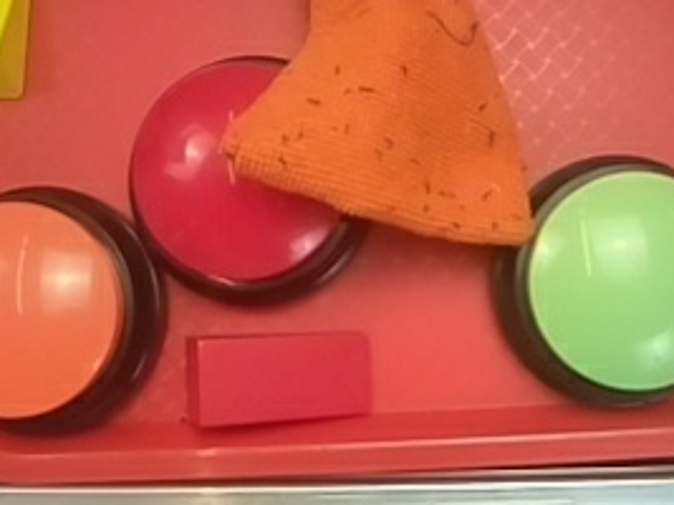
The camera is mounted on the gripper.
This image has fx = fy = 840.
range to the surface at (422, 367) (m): 0.291
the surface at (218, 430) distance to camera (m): 0.291
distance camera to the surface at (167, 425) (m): 0.295
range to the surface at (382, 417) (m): 0.289
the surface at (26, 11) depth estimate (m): 0.309
